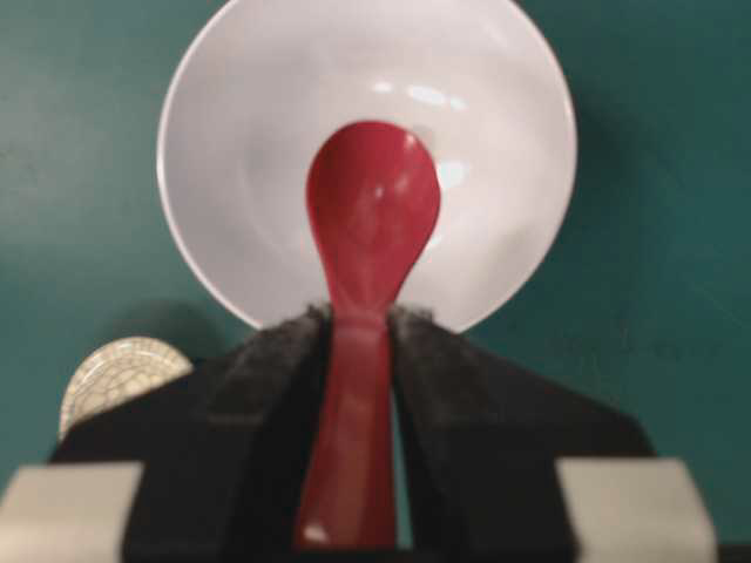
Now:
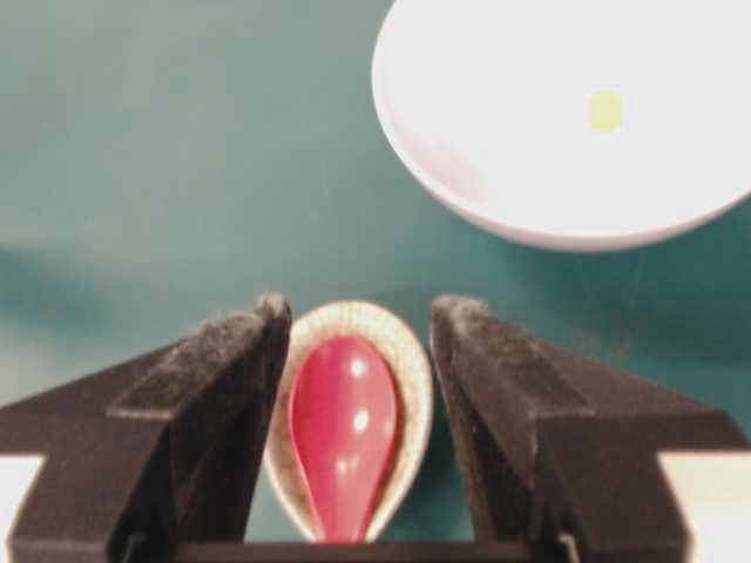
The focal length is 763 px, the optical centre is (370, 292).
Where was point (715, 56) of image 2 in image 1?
[504, 121]
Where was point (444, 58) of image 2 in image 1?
[244, 87]
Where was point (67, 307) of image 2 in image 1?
out of view
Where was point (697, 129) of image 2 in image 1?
[478, 189]
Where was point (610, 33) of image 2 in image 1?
[419, 61]
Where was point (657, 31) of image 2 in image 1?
[462, 72]
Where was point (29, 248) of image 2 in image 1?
out of view
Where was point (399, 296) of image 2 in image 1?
[198, 306]
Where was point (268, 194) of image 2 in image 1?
[78, 176]
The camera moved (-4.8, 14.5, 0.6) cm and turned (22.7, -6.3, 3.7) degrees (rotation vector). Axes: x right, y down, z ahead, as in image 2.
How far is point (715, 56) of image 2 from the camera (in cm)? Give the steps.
In image 1: (504, 121)
Lens distortion: small
With the camera's turn undone = (504, 121) rotated by (-22.7, 6.3, -3.7) degrees = (590, 416)
Disparity in y = 416 - 56 = 360 px
Pixels from centre = 416 - 292 = 124 px
Depth = (focal length * move down - pixels from centre * move ahead) / disparity = (763 * 14.5 - 124 * 0.6) / 360 = (11063.5 - 74.4) / 360 = 10989.1 / 360 = 30.5 cm
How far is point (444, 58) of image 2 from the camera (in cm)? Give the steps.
In image 1: (244, 87)
Lens distortion: small
With the camera's turn undone = (244, 87) rotated by (-22.7, 6.3, -3.7) degrees = (329, 401)
Disparity in y = 401 - 58 = 343 px
Pixels from centre = 401 - 292 = 109 px
Depth = (focal length * move down - pixels from centre * move ahead) / disparity = (763 * 14.5 - 109 * 0.6) / 343 = (11063.5 - 65.4) / 343 = 10998.1 / 343 = 32.1 cm
